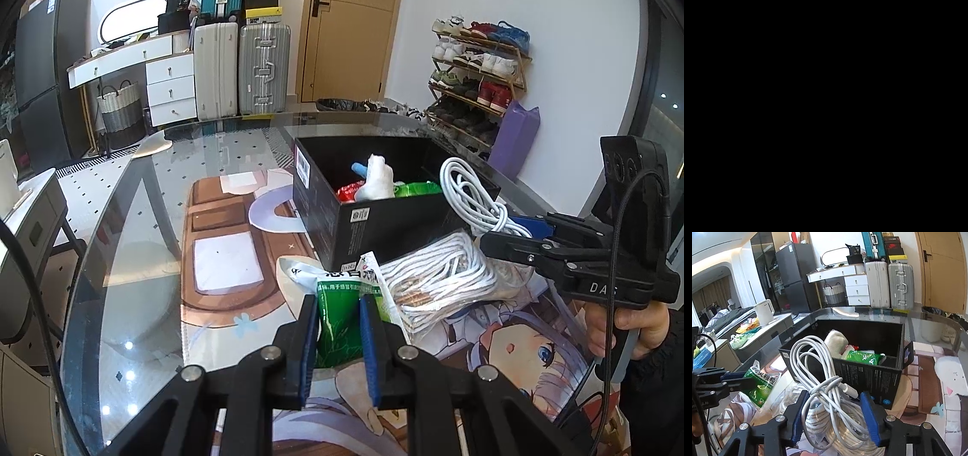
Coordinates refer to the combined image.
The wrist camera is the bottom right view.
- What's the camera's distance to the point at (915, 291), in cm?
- around 180.7 cm
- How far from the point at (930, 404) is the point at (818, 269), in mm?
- around 2482 mm
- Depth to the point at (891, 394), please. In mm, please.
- around 139 mm
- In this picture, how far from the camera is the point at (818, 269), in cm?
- around 209.7 cm
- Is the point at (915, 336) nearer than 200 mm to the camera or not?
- no
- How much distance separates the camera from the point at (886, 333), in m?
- around 0.231 m
